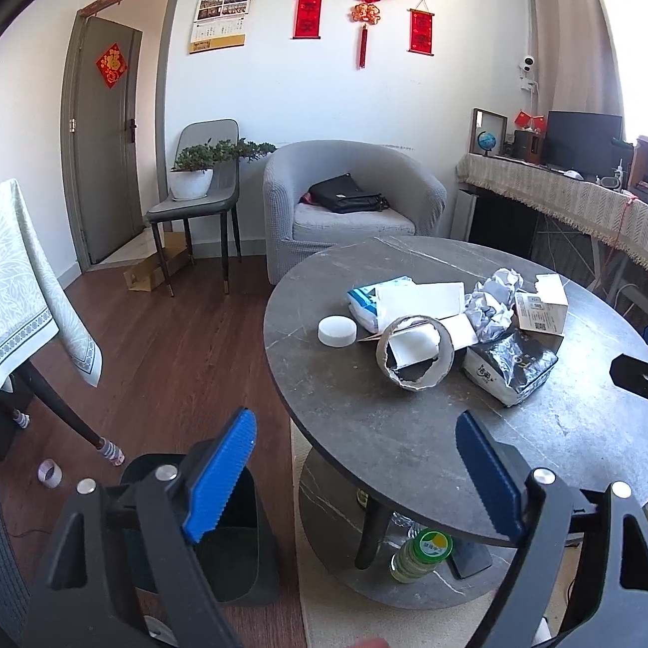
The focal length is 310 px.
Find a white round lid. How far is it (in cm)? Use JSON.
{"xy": [337, 330], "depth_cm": 24.1}
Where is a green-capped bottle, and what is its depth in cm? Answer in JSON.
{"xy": [419, 548], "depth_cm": 29.5}
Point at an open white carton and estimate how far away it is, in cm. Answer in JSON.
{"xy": [541, 304], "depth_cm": 23.1}
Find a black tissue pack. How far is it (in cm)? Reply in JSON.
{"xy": [510, 366], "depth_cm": 19.7}
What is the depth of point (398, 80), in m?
1.229
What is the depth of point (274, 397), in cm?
85.2
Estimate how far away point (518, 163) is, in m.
1.080
